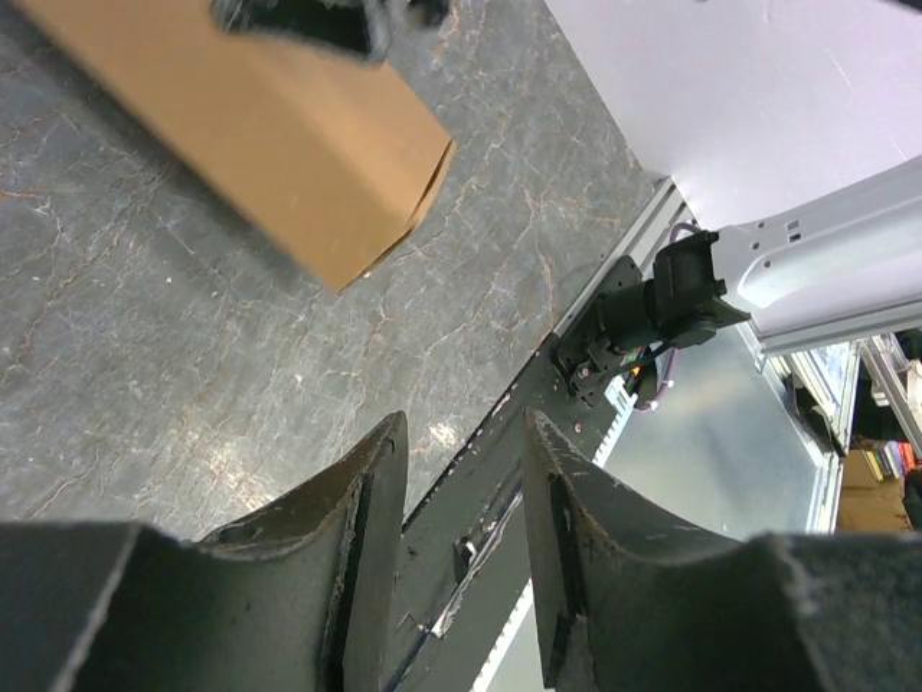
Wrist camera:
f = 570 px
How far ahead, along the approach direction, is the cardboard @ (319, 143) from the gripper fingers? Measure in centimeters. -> 17.8 cm
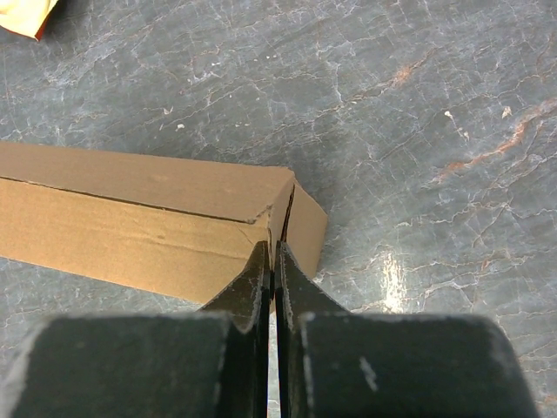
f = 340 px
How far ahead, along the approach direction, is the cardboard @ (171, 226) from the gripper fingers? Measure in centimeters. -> 1.6 cm
